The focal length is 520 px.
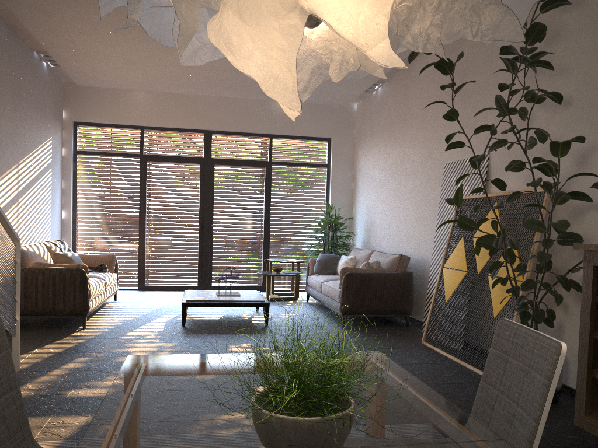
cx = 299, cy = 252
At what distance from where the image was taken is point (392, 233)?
7.74m

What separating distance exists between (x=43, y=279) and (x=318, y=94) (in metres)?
5.13

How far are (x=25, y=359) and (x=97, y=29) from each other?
3.79m

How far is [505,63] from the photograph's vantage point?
3.58 meters

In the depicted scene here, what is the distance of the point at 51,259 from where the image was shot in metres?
6.51

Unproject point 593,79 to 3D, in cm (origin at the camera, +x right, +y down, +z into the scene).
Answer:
(217, -128, 381)

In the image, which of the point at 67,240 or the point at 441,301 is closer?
the point at 441,301

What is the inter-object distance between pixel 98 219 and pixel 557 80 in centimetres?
750

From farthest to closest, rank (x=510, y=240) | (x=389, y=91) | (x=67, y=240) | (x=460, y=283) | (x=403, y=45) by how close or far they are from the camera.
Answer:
(x=67, y=240)
(x=389, y=91)
(x=460, y=283)
(x=510, y=240)
(x=403, y=45)

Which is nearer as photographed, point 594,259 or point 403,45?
point 403,45

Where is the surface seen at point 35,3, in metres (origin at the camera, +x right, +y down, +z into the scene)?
(-2.69, -2.55, 5.28)

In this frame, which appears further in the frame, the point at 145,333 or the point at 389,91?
the point at 389,91

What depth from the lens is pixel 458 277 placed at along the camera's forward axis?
5.21 meters

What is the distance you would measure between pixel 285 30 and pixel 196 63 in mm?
547

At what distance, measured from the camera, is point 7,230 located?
12.4 feet

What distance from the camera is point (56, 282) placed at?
5.69 m

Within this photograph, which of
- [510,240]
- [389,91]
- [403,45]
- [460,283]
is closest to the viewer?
[403,45]

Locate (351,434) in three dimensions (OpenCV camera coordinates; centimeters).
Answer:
(13, 45, 126)

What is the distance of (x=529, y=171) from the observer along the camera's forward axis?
178 inches

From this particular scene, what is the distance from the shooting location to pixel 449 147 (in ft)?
13.8

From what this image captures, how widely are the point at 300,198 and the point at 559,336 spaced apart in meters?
6.23

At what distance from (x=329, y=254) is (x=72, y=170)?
4616 mm

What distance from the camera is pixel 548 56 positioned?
170 inches
